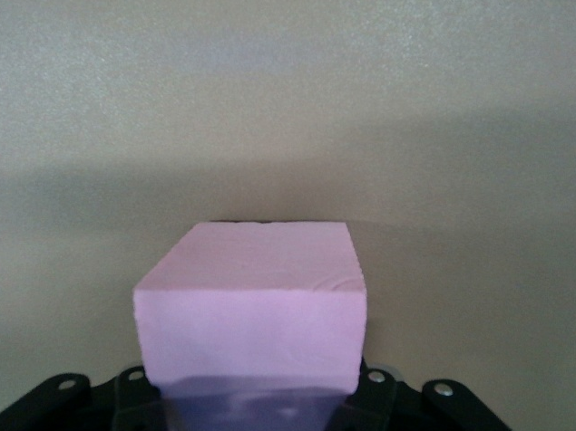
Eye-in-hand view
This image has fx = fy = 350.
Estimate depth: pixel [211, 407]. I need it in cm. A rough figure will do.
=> About 11 centimetres.
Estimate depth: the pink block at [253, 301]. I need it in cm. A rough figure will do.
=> About 9 centimetres.
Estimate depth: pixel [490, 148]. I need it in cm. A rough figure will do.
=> About 14 centimetres.
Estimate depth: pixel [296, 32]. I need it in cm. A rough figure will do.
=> About 13 centimetres.
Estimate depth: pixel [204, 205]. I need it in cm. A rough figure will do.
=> About 15 centimetres.
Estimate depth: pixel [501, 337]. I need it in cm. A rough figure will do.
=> About 16 centimetres.
